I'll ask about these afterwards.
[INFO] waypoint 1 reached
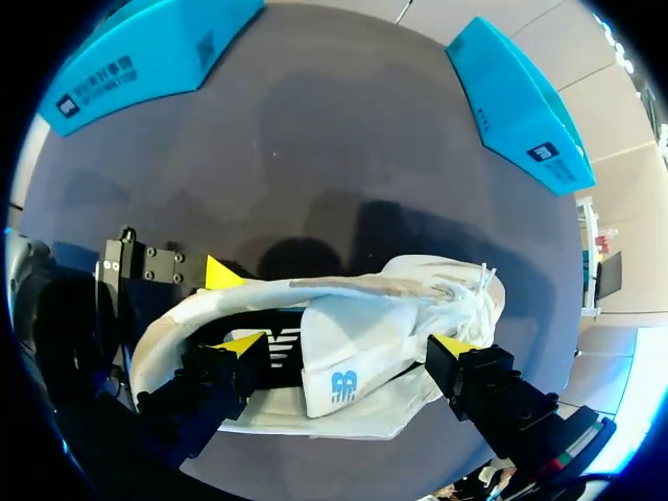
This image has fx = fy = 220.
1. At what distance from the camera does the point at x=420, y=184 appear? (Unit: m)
Around 0.222 metres.
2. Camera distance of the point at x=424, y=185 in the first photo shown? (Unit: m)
Around 0.224 metres.
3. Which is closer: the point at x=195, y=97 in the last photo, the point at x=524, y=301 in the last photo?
The point at x=195, y=97 in the last photo.
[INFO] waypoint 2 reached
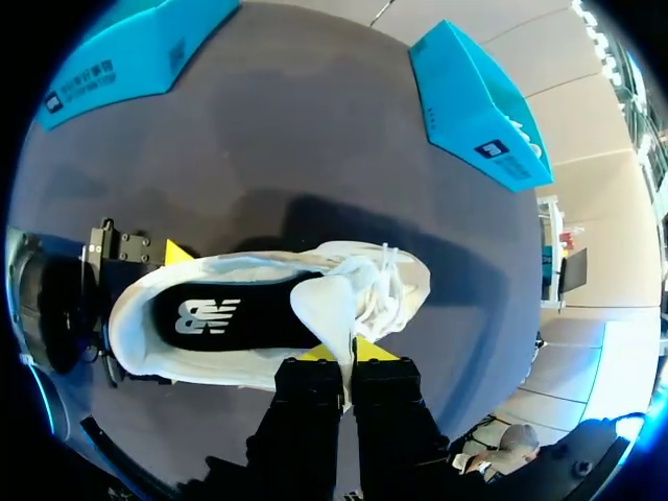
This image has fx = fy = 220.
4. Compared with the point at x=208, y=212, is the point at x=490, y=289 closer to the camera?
No.
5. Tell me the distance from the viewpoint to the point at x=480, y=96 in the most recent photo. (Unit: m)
Around 0.208 metres.
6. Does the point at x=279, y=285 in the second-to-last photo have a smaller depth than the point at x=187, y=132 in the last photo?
Yes.
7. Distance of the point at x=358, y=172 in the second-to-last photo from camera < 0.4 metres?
Yes.
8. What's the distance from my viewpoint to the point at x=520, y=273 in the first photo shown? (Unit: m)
Around 0.273 metres.
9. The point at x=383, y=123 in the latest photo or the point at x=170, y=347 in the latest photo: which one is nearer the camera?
The point at x=170, y=347 in the latest photo.
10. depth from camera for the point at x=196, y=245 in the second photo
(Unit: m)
Around 0.178 metres.
